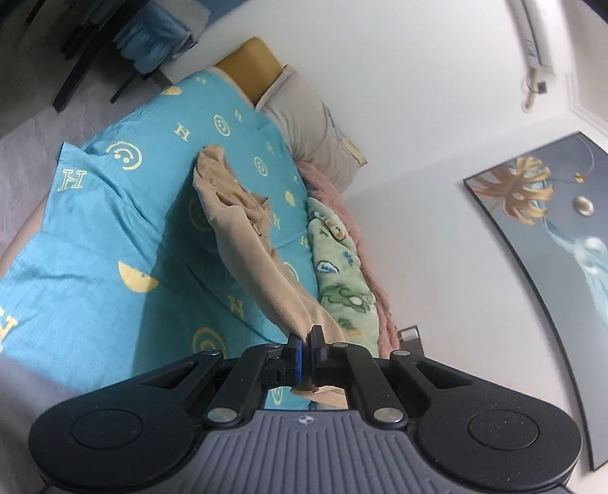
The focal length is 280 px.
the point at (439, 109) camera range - 1.285 meters
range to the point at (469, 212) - 1.215 meters
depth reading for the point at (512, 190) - 1.097 meters
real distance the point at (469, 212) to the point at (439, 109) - 0.620 meters
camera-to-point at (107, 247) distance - 0.313 meters
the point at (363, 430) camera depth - 0.055 meters
